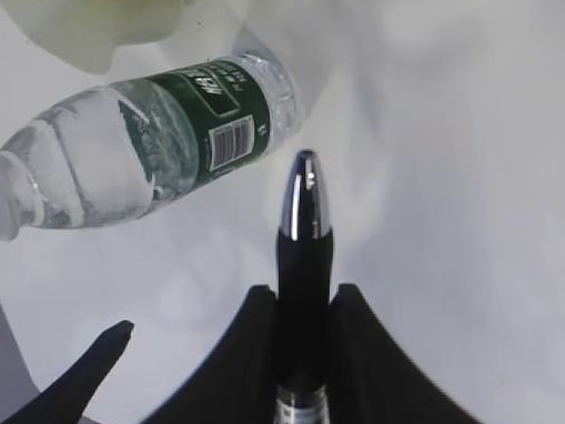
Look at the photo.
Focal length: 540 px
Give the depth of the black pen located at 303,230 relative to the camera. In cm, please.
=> I'd say 10.2cm.
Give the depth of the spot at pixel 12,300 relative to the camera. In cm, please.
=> I'd say 68.0cm.
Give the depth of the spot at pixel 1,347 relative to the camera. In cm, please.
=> I'd say 123.3cm.
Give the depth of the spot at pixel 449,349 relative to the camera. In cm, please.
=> I'd say 30.5cm.
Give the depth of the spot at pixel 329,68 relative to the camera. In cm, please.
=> I'd say 28.2cm.
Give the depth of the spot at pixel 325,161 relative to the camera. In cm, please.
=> I'd say 30.7cm.
